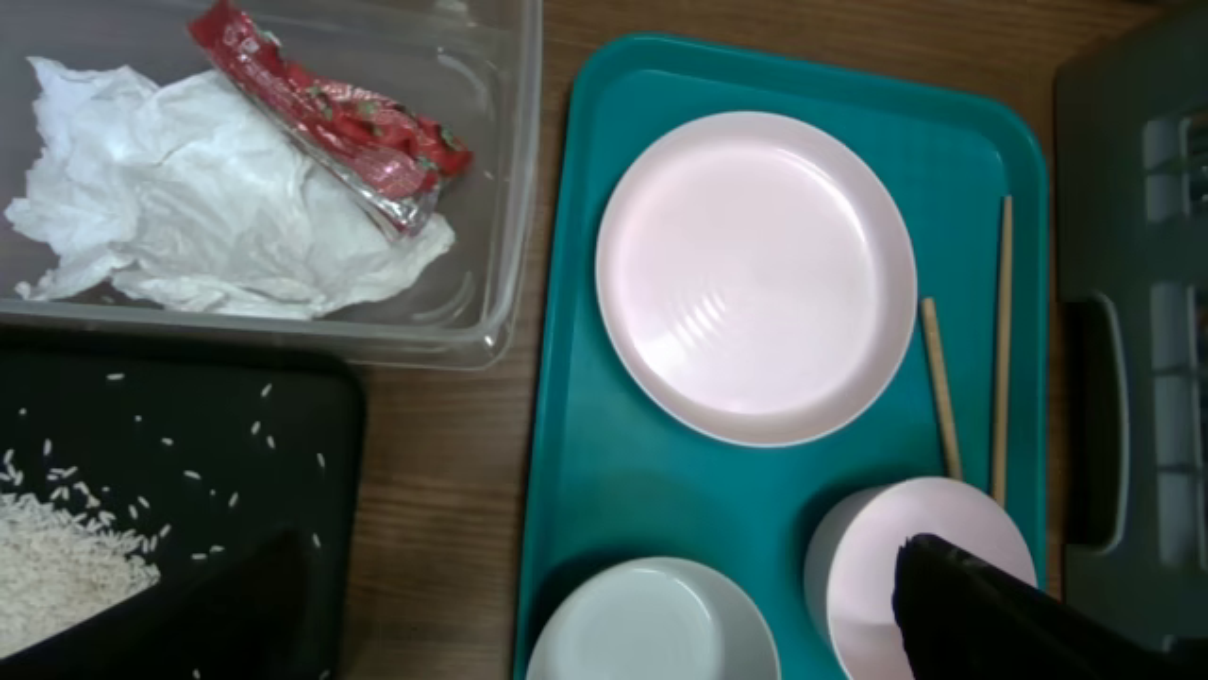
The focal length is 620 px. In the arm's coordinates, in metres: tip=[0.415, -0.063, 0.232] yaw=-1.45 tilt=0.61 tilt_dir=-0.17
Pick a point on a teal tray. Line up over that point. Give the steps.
Teal tray: at (644, 490)
Going straight down, the gripper lands at: (516, 459)
Gap right in the picture ≈ 0.070 m
Gap up in the picture ≈ -0.016 m
Picture right, in the arm's axes = (cos(yaw), sin(yaw)) = (cos(-1.45), sin(-1.45)) = (0.121, -0.993)
Picture up, in the arm's axes = (-sin(yaw), cos(yaw)) = (0.993, 0.121)
Move = gap right · picture right + gap up · picture up = 0.070 · (0.121, -0.993) + (-0.016) · (0.993, 0.121) = (-0.007, -0.071) m
Target = tip + move = (0.415, -0.063) + (-0.007, -0.071) = (0.408, -0.134) m
Distance to move = √((-0.007)² + (-0.071)²) = 0.071 m
Lined up before moving (within 0.02 m)? 0.071 ≥ 0.02, so no
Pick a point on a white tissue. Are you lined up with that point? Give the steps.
White tissue: at (178, 204)
Going straight down, the gripper lands at: (516, 459)
Gap right in the picture ≈ -0.160 m
Gap up in the picture ≈ 0.118 m
Picture right, in the arm's axes = (cos(yaw), sin(yaw)) = (cos(-1.45), sin(-1.45)) = (0.121, -0.993)
Picture up, in the arm's axes = (-sin(yaw), cos(yaw)) = (0.993, 0.121)
Move = gap right · picture right + gap up · picture up = -0.160 · (0.121, -0.993) + 0.118 · (0.993, 0.121) = (0.098, 0.173) m
Target = tip + move = (0.415, -0.063) + (0.098, 0.173) = (0.513, 0.110) m
Distance to move = √(0.098² + 0.173²) = 0.199 m
Lined up (within 0.02 m)? 0.199 ≥ 0.02, so no
